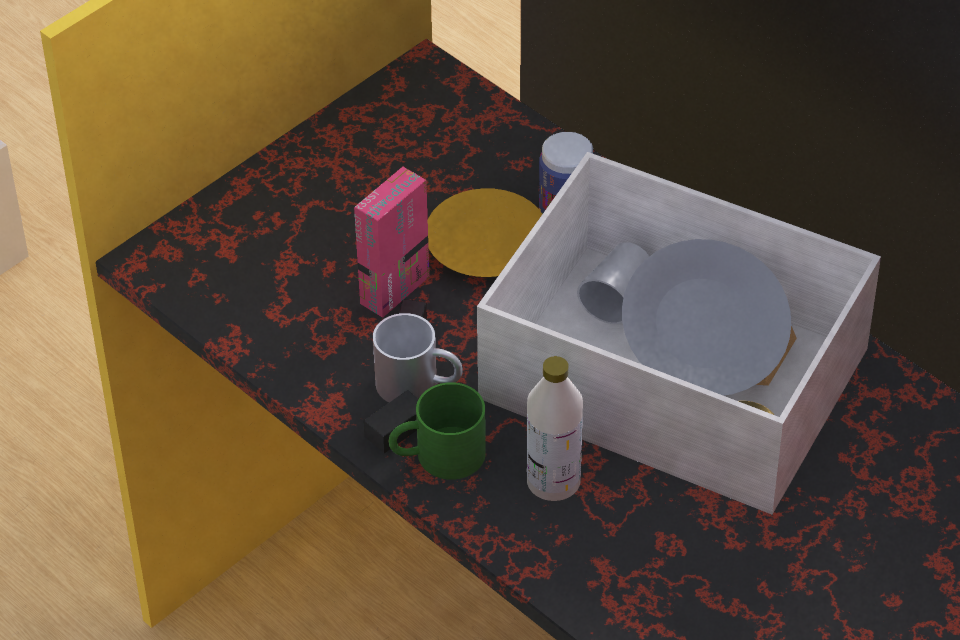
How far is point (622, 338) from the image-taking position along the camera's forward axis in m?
3.391

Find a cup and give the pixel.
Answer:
(610, 282)

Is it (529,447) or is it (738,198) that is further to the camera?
(738,198)

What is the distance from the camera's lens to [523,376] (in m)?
3.254

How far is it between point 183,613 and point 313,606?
201 millimetres

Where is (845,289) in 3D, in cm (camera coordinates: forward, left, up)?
(331.3, -45.5, 3.8)

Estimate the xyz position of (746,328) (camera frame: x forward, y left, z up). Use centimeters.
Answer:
(329.0, -32.9, -1.0)

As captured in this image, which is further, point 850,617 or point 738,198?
point 738,198

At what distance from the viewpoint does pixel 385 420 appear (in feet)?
10.708

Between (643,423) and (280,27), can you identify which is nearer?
(643,423)

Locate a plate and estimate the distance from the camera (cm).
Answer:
[707, 315], 329.3 cm

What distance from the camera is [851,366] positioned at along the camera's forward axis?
3326 millimetres

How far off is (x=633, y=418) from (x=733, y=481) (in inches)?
5.57

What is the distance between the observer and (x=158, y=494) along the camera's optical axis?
12.810 ft

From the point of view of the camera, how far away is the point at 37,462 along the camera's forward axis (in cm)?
431.3

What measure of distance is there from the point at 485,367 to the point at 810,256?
42.7 centimetres

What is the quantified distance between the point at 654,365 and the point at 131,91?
0.747 metres

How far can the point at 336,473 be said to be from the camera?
4.253 meters

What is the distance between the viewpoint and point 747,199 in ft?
12.484
